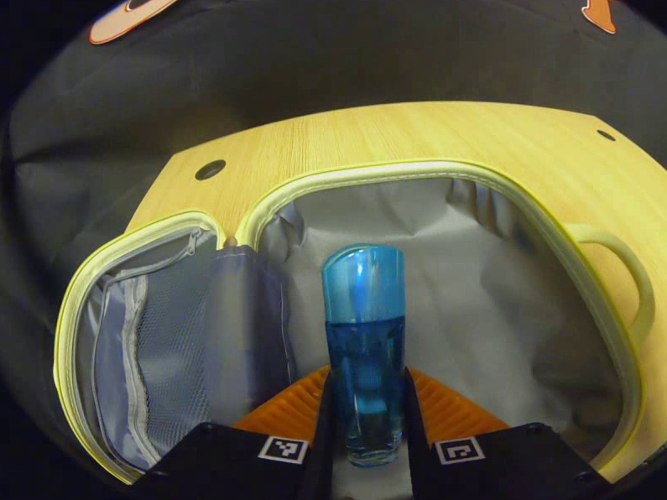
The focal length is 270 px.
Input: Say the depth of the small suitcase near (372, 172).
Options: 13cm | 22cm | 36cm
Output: 22cm
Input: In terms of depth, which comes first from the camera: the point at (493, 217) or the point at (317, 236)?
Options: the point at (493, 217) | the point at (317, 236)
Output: the point at (493, 217)
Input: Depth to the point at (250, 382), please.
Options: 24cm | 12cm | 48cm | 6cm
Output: 12cm
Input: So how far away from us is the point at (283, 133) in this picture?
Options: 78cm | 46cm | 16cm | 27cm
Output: 46cm
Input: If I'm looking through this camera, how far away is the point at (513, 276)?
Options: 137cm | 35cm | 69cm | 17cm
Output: 17cm
